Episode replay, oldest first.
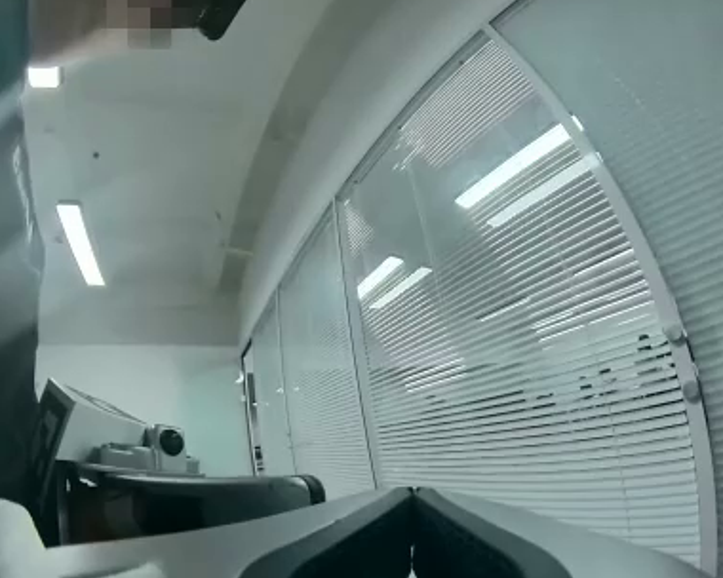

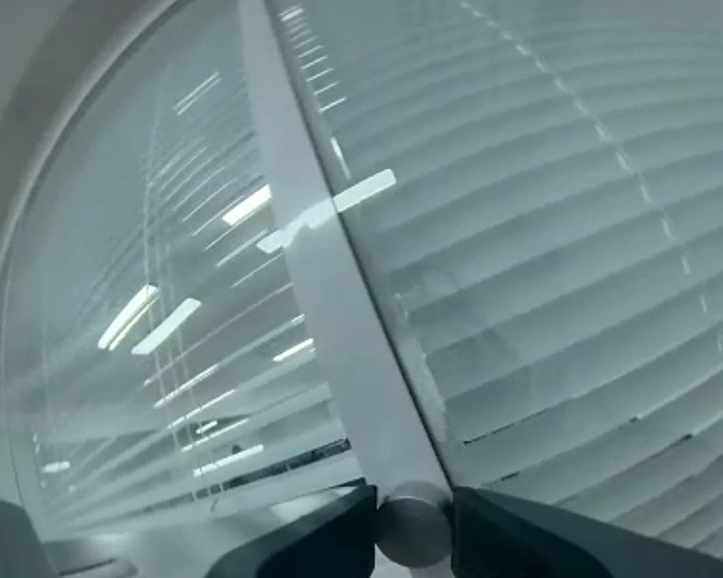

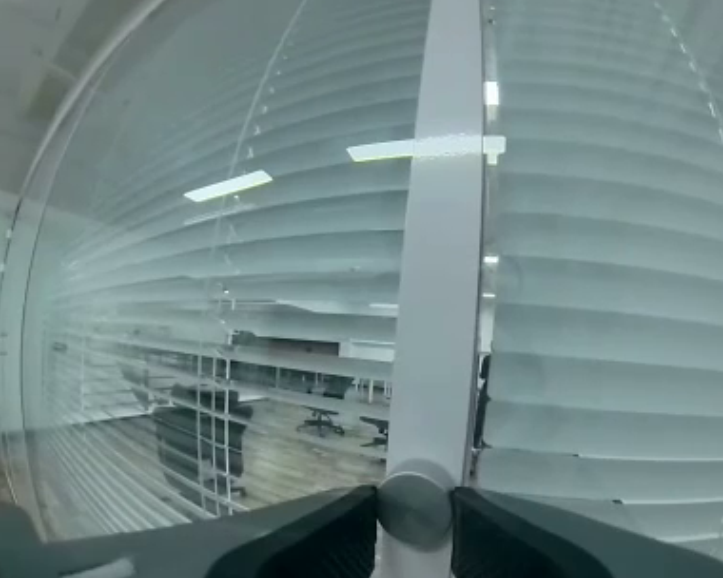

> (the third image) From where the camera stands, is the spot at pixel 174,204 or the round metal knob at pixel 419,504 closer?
round metal knob at pixel 419,504
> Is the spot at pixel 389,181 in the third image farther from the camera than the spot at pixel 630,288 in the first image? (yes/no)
no
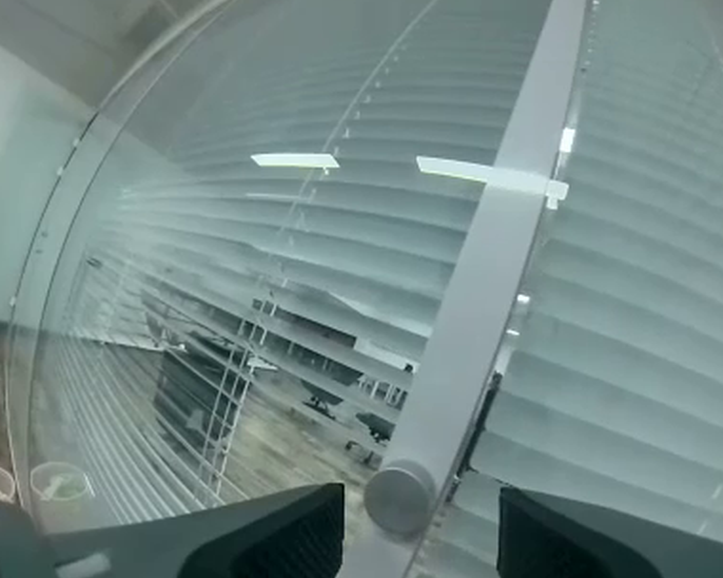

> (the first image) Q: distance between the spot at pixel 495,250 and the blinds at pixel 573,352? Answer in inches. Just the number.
13
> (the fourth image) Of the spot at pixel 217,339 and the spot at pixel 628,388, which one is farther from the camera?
spot at pixel 217,339
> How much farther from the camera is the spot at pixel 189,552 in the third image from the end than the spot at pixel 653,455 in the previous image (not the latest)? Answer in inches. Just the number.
4
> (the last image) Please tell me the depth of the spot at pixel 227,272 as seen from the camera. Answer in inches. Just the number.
10
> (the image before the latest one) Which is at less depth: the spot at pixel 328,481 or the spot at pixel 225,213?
spot at pixel 328,481
